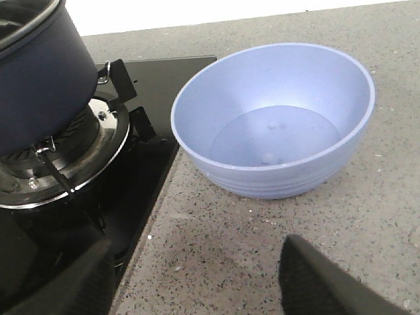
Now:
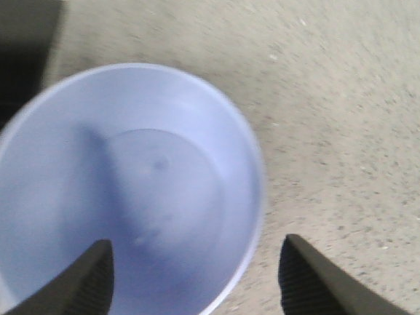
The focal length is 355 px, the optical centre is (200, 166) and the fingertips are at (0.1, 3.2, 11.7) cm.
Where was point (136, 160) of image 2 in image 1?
[262, 121]
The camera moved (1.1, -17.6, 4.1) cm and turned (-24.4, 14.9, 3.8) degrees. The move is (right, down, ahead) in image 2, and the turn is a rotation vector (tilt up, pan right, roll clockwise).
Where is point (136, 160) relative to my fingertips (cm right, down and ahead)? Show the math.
In image 1: (262, 121)
Lens distortion: small
Without the rotation = (262, 121) rotated by (24.4, -14.9, -3.8) degrees = (161, -53)
Parallax in y = -53 - 160 = -213 px
Pixels from centre = -53 - 166 = -219 px
Depth = (focal length * move down - pixels from centre * move ahead) / parallax = (355 * (-17.6) - (-219) * 4.1) / (-213) = (-6248 - (-897.9)) / (-213) = -5350.1 / (-213) = 25.1 cm
Right of the camera = (x - centre x) * depth / focal length = (136 - 200) * 25.1 / 355 = -4.5 cm
Down from the camera = (y - centre y) * depth / focal length = (160 - 166) * 25.1 / 355 = -0.4 cm
Offset = (right, down, depth) - fingertips = (-4.5, -0.4, 25.1) - (0.1, 3.2, 11.7) = (-4.6, -3.6, 13.4) cm
Would the fingertips close on that exact spot? no
